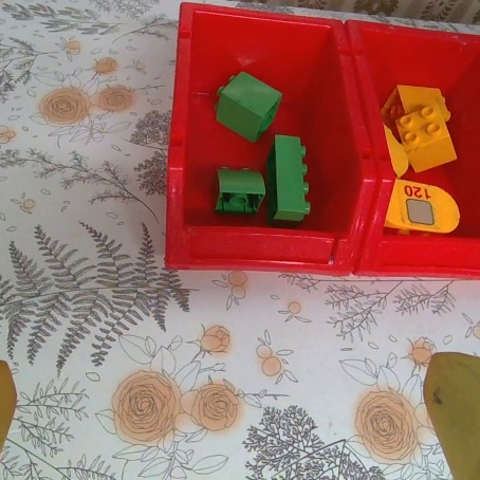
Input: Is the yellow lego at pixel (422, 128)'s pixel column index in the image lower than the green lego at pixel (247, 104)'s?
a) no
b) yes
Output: a
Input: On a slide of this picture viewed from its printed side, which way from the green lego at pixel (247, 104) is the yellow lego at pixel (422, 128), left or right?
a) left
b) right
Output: b
